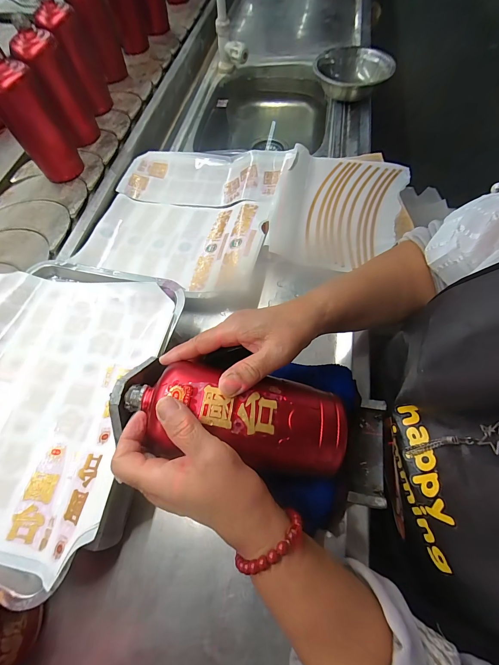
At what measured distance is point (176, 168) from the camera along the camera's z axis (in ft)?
1.945

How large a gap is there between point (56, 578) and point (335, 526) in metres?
0.256

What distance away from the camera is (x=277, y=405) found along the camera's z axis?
0.781 ft

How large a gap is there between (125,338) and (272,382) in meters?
0.216

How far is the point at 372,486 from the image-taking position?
0.300m

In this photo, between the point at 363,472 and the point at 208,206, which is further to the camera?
the point at 208,206

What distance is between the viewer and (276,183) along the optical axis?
0.506m

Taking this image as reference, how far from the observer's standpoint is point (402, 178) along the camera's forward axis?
1.643ft

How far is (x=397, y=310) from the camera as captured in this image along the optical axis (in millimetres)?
309

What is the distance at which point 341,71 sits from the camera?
639 millimetres

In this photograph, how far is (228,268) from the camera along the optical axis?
0.440 m

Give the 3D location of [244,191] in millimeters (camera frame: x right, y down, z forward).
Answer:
(-9, -247, 513)

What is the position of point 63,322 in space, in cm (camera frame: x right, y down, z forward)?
(-25.7, -1.4, 40.2)

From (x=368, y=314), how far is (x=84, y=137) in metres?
0.700

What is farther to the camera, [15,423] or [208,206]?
[208,206]

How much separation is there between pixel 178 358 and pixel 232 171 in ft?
1.462

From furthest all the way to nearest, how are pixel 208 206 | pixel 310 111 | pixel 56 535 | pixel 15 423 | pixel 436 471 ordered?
pixel 310 111 > pixel 208 206 > pixel 15 423 > pixel 56 535 > pixel 436 471

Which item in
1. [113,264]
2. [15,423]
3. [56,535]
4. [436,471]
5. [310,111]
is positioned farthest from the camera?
[310,111]

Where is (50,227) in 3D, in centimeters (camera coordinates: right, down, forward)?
(-35.7, -18.9, 52.4)

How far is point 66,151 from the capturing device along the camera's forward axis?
0.576m

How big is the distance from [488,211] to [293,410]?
9.91 inches

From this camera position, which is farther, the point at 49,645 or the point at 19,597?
the point at 49,645

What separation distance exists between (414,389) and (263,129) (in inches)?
32.45
